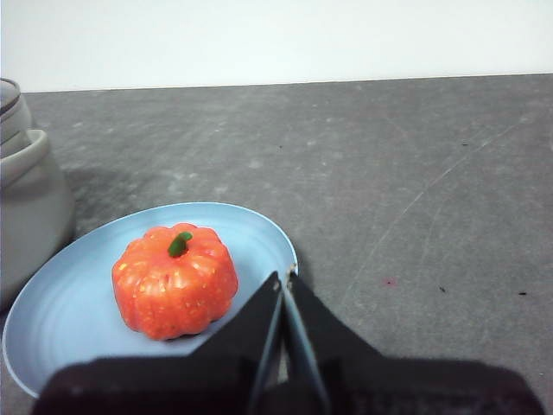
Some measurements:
(1) Is more or less of the orange pumpkin found on the photo's left half than on its right half?
Solution: more
(2) Between saying the orange pumpkin is on the photo's right and saying it is on the photo's left, which is the mistake, the first or the second?
Solution: the first
